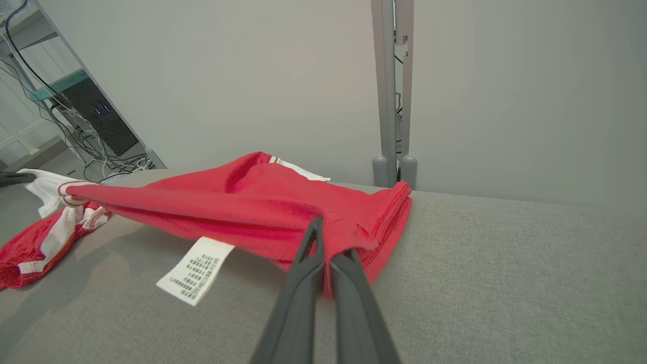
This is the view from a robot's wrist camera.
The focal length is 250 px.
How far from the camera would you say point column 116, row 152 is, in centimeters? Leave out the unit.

140.0

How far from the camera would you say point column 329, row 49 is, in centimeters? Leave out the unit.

50.2

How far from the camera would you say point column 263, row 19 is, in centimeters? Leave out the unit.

51.1

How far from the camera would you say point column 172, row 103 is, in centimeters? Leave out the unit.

79.3

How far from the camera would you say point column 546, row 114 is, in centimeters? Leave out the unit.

43.5

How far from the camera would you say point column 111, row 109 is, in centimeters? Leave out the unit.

138.8

